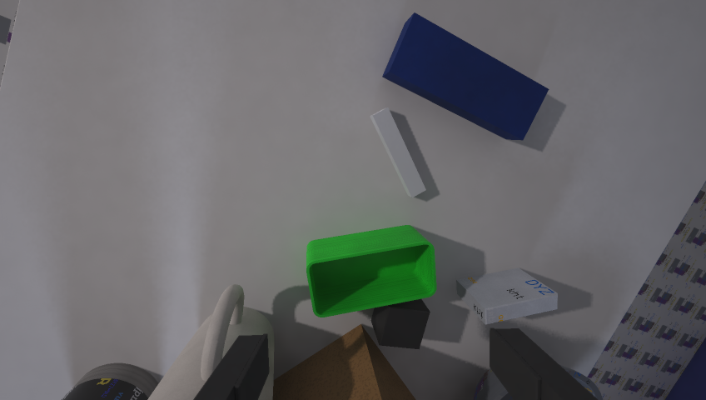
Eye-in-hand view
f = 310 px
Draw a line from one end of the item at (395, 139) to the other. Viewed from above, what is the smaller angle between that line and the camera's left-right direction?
Roughly 62 deg

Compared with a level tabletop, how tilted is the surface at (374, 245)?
Roughly 90 deg

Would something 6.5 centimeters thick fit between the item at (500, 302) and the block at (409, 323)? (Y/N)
N

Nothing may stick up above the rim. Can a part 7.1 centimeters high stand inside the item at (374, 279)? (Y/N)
N

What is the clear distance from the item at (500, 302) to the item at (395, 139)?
Roughly 8.7 centimeters

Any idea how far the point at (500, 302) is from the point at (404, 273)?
Roughly 7.2 centimeters

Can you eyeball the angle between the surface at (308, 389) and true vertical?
Roughly 0 deg

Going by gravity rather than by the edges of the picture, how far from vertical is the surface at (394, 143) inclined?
Roughly 90 deg

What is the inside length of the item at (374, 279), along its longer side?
Roughly 8.3 centimeters

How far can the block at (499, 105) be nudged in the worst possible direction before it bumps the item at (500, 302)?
Roughly 11.1 centimeters

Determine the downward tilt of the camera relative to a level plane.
Roughly 75 deg

